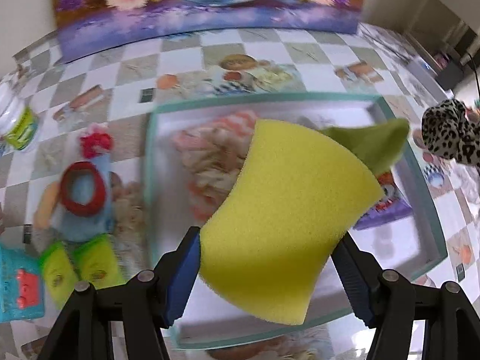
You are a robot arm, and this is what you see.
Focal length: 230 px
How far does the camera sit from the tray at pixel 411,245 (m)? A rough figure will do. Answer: 0.22 m
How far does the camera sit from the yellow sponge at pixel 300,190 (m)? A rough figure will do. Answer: 0.11 m
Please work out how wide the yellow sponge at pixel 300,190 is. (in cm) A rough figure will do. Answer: 6 cm
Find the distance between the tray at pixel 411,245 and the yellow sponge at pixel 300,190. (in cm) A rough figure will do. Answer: 21 cm
